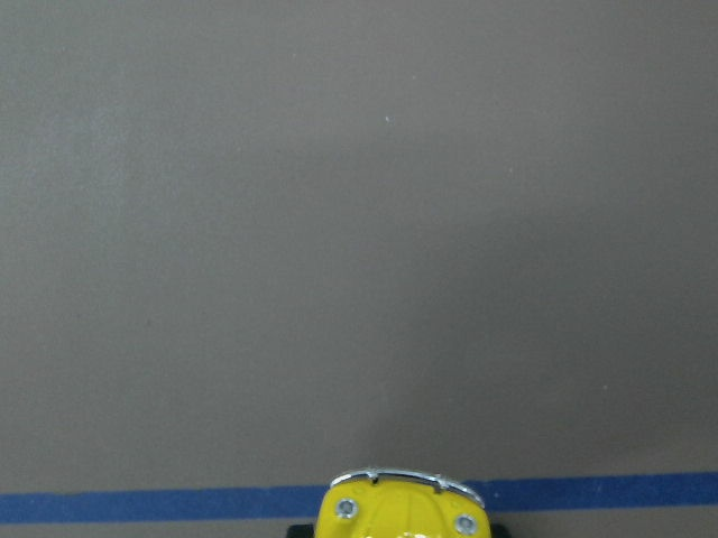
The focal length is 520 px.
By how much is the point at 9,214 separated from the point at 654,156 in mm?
253

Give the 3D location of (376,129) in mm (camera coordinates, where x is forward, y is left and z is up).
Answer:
(206, -7, 56)

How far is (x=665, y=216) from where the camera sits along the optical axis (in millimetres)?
190

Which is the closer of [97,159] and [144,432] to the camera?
[144,432]

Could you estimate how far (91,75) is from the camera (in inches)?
8.69

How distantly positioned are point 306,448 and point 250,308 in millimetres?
54

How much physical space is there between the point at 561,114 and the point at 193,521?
0.659 ft

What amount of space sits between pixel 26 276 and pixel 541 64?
0.219 meters

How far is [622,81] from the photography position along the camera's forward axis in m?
0.203

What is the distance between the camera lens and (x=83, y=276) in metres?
0.201

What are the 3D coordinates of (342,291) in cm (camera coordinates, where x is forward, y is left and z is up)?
(19.2, 0.6, -0.8)

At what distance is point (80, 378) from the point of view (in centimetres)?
19.2

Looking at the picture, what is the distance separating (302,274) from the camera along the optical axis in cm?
19.5

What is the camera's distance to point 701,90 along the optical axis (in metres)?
0.200

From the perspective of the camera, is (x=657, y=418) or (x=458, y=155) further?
(x=458, y=155)

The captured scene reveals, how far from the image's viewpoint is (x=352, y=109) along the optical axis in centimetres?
20.9

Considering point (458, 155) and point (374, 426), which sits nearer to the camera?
point (374, 426)

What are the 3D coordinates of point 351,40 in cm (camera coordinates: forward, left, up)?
(21.6, 0.3, 9.6)

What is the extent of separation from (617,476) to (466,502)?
0.064 meters

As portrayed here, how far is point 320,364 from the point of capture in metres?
0.187

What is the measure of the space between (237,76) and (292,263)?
84 millimetres
